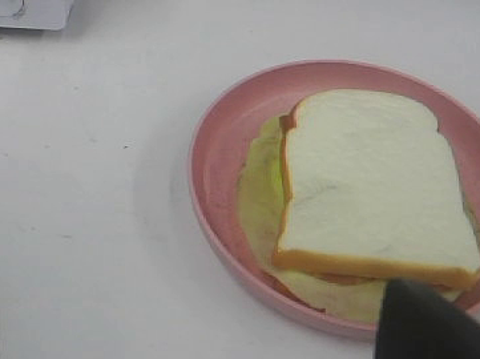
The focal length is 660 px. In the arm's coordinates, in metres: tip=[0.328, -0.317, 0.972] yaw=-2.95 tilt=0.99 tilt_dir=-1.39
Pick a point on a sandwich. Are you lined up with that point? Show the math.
Sandwich: pixel (370, 189)
Spot straight below the gripper: below the image
Offset right in the image ≈ 0.114 m
Offset up in the image ≈ 0.160 m
Image right, in the arm's axes = (cos(yaw), sin(yaw)) = (cos(-2.95), sin(-2.95)) = (-0.982, -0.190)
Image up, in the arm's axes = (-sin(yaw), cos(yaw)) = (0.190, -0.982)
Move = offset right * image right + offset up * image up = 0.114 * (-0.982, -0.190) + 0.160 * (0.190, -0.982) = (-0.082, -0.179) m
Goal = tip + move = (0.328, -0.317) + (-0.082, -0.179) = (0.246, -0.496) m
Distance to move = sqrt((-0.082)^2 + (-0.179)^2) = 0.197 m
Lined up (within 0.02 m)? 0.197 >= 0.02, so no
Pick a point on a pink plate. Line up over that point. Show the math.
Pink plate: pixel (208, 161)
Spot straight below the gripper: below the image
Offset right in the image ≈ 0.025 m
Offset up in the image ≈ 0.208 m
Image right, in the arm's axes = (cos(yaw), sin(yaw)) = (cos(-2.95), sin(-2.95)) = (-0.982, -0.190)
Image up, in the arm's axes = (-sin(yaw), cos(yaw)) = (0.190, -0.982)
Move = offset right * image right + offset up * image up = 0.025 * (-0.982, -0.190) + 0.208 * (0.190, -0.982) = (0.015, -0.209) m
Goal = tip + move = (0.328, -0.317) + (0.015, -0.209) = (0.343, -0.526) m
Distance to move = sqrt(0.015^2 + (-0.209)^2) = 0.210 m
Lined up to begin with (within 0.02 m)? 0.210 >= 0.02, so no
